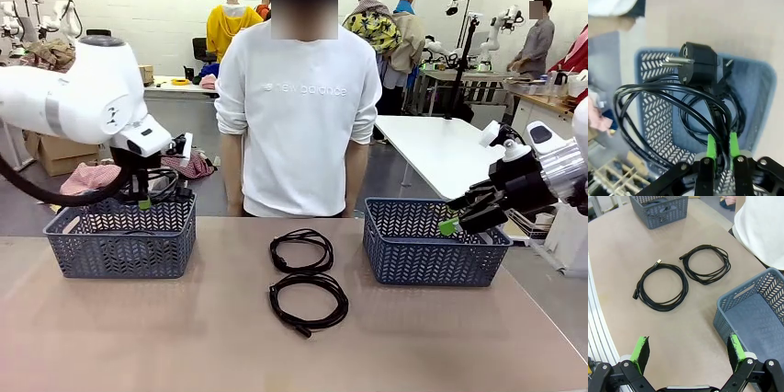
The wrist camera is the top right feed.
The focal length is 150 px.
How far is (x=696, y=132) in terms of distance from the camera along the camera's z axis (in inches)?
14.65

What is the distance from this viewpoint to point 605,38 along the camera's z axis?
168.6cm

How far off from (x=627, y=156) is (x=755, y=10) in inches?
109.77

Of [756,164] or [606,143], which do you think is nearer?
[756,164]

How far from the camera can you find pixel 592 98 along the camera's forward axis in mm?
1883

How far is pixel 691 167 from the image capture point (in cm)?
9.5

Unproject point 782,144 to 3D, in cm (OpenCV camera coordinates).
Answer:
(23.6, 11.3, 29.3)

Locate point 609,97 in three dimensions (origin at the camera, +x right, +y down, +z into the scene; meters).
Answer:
(-1.153, -0.013, 2.030)

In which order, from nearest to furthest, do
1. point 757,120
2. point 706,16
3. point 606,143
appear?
point 757,120
point 706,16
point 606,143

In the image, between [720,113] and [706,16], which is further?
[706,16]

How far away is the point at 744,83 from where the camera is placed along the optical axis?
0.291m

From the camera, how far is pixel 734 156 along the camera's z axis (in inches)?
3.96

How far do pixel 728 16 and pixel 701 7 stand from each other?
0.206 ft

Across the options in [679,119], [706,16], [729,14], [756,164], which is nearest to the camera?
[756,164]

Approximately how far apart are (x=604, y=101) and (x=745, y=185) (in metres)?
2.381

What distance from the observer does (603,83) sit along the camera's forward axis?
2002 millimetres

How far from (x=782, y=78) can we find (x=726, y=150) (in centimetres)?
22.1

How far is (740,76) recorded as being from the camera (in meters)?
0.290

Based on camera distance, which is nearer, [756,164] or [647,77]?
[756,164]

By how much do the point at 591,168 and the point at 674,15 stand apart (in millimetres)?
3778

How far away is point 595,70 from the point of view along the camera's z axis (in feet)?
6.613

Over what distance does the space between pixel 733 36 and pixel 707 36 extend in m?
0.056

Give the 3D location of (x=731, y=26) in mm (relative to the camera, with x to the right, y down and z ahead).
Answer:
(93, -146, 268)
